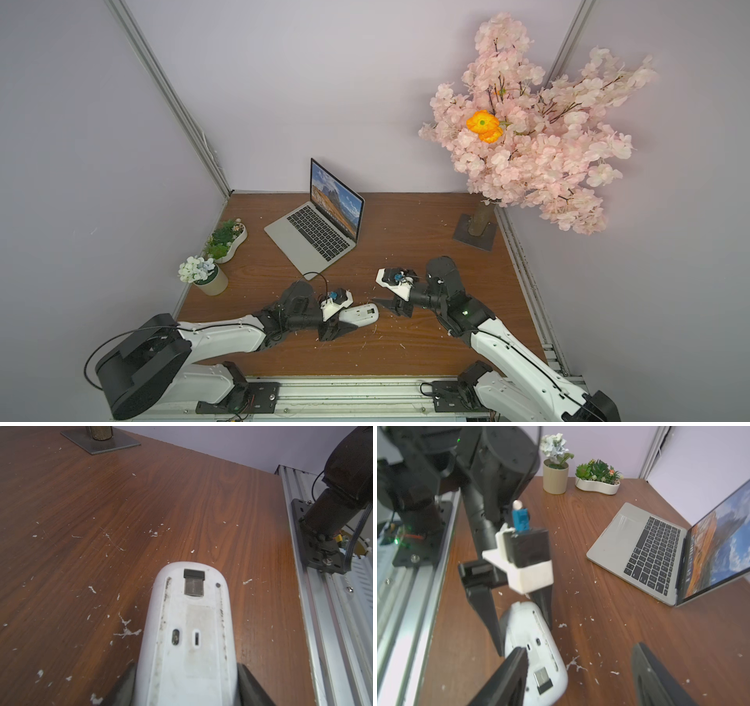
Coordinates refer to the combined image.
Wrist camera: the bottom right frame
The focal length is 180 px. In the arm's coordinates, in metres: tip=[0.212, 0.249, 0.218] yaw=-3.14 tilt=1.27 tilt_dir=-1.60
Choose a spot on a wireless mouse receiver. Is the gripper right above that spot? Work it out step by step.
Wireless mouse receiver: at (544, 681)
Going straight down, the gripper lands at: (560, 697)
Error right in the image ≈ -0.017 m
Error up in the image ≈ 0.011 m
Image right, in the arm's axes = (cos(yaw), sin(yaw)) = (cos(-3.14), sin(-3.14)) = (-1.000, -0.002)
Image up, in the arm's axes = (-sin(yaw), cos(yaw)) = (0.002, -1.000)
Move = error right × image right + error up × image up = -0.017 × (-1.000, -0.002) + 0.011 × (0.002, -1.000) = (0.017, -0.011) m
New position = tip + move = (0.212, 0.249) + (0.017, -0.011) = (0.229, 0.238) m
Length of the move = √(0.017² + (-0.011)²) = 0.02025 m
Lined up (within 0.02 m)? 0.02025 ≥ 0.02, so no
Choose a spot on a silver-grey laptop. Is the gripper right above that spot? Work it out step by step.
Silver-grey laptop: at (641, 548)
Going straight down, the gripper lands at: (560, 697)
Error right in the image ≈ 0.196 m
Error up in the image ≈ 0.309 m
Image right, in the arm's axes = (cos(yaw), sin(yaw)) = (cos(-3.14), sin(-3.14)) = (-1.000, -0.002)
Image up, in the arm's axes = (-sin(yaw), cos(yaw)) = (0.002, -1.000)
Move = error right × image right + error up × image up = 0.196 × (-1.000, -0.002) + 0.309 × (0.002, -1.000) = (-0.195, -0.309) m
New position = tip + move = (0.212, 0.249) + (-0.195, -0.309) = (0.017, -0.060) m
Length of the move = √((-0.195)² + (-0.309)²) = 0.365 m
Lined up (within 0.02 m)? 0.365 ≥ 0.02, so no
